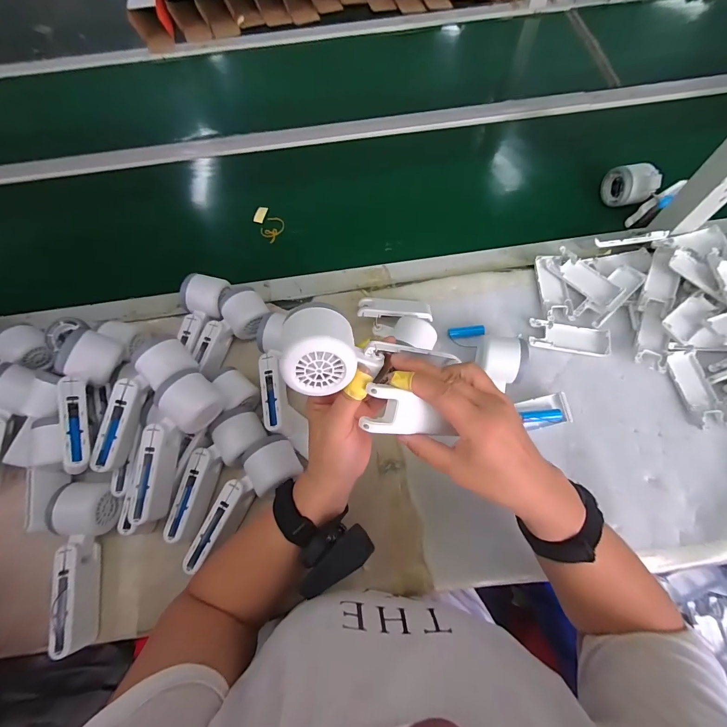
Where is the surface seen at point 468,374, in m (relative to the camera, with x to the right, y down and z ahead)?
(0.085, 0.009, 0.293)

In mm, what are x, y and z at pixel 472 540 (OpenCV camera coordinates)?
(128, 208, 425)

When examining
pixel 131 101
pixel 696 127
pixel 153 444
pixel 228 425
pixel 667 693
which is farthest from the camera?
pixel 131 101

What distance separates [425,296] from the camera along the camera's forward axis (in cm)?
53.8

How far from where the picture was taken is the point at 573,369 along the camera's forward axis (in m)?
0.488

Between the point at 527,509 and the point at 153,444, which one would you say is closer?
the point at 527,509

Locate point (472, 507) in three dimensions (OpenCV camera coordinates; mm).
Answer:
(131, 172, 433)

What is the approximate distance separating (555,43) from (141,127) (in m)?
1.148

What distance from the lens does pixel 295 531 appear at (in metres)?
0.317

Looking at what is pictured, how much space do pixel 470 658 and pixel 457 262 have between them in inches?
19.14

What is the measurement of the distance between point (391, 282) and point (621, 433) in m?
0.370

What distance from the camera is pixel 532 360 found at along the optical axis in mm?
501

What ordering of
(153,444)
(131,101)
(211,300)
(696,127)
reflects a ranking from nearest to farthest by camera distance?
(153,444)
(211,300)
(696,127)
(131,101)

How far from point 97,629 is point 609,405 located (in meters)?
0.650

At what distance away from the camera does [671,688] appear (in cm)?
24.5

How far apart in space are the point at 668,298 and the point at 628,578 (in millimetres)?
380

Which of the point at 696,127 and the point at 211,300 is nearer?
the point at 211,300

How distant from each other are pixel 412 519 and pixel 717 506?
0.346 metres

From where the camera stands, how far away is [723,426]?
44.1cm

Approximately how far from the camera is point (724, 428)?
0.439m

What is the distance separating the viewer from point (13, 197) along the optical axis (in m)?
0.712

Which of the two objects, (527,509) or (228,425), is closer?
(527,509)

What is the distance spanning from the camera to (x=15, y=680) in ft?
1.481
